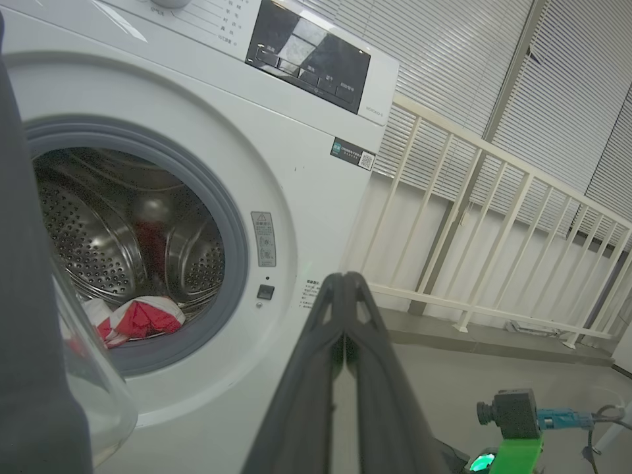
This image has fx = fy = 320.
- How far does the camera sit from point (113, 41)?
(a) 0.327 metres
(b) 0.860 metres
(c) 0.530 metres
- (a)
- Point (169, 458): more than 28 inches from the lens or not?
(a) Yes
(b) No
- (b)
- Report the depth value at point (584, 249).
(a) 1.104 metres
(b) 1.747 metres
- (b)
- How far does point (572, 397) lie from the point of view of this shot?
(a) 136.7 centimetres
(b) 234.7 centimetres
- (a)
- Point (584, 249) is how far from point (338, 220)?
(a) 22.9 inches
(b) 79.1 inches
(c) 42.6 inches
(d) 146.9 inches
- (b)
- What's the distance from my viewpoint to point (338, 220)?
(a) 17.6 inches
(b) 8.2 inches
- (a)
